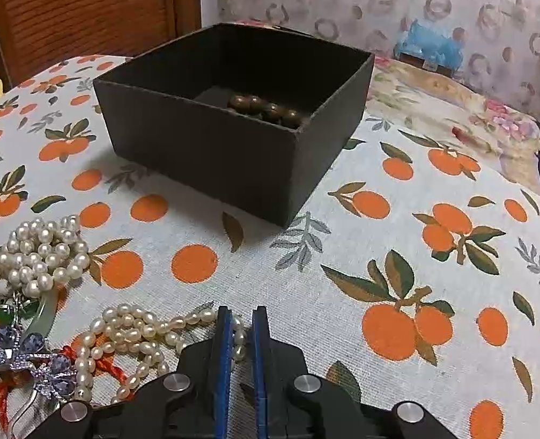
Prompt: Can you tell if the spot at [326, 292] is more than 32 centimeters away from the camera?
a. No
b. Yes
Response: a

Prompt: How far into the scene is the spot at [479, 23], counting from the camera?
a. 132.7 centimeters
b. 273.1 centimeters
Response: a

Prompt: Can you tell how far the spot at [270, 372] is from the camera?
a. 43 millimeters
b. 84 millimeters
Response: b

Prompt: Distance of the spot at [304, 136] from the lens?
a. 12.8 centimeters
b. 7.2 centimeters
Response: a

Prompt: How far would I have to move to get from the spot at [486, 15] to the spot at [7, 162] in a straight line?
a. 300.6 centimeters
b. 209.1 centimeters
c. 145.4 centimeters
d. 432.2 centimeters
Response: b

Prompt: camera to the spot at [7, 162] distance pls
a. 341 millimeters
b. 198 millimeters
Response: b

